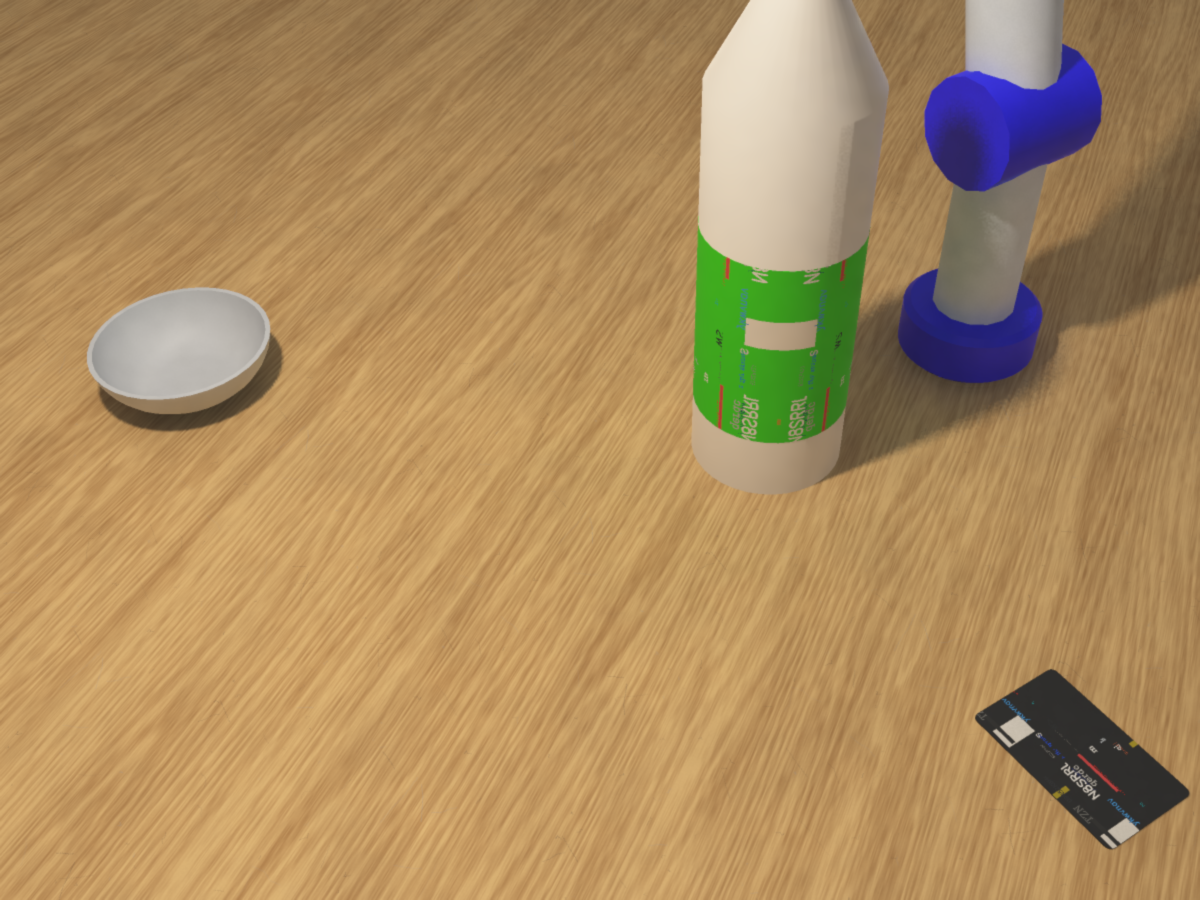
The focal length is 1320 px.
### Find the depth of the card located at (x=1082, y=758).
62.0 centimetres from the camera.

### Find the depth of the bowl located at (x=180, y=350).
85.7 centimetres from the camera.

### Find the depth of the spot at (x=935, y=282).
83.9 centimetres from the camera.

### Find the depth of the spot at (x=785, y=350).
68.2 centimetres from the camera.

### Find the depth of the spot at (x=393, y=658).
67.5 centimetres from the camera.

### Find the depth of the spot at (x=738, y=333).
68.3 centimetres from the camera.

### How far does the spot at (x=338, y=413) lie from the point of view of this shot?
About 81.5 centimetres.

